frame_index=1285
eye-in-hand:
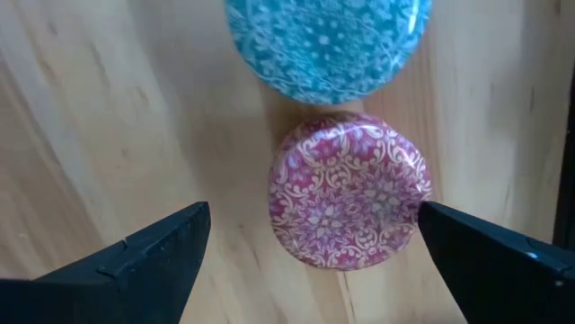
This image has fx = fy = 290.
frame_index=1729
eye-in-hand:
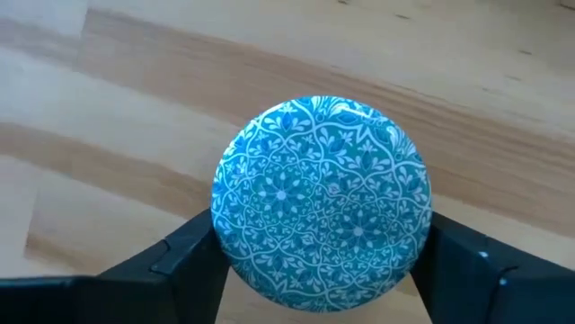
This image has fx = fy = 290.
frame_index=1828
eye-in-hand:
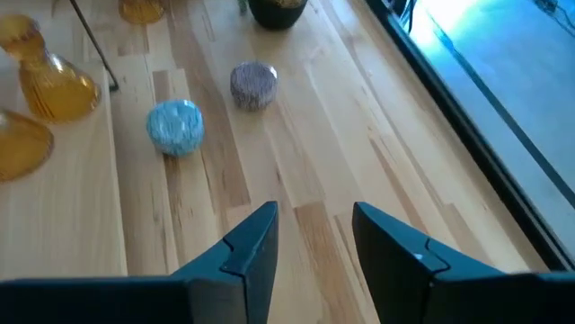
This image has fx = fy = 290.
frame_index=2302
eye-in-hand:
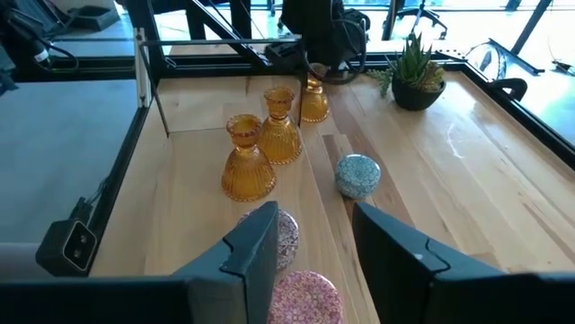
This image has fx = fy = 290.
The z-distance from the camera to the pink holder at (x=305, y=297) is 23.8 cm.
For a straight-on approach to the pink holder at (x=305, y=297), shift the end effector 0.0 cm left and 13.2 cm down.
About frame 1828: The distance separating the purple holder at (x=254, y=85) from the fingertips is 29.8 cm.
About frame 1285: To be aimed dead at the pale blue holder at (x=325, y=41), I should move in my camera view up.
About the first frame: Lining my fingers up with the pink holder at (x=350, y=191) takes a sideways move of 1.0 cm right.
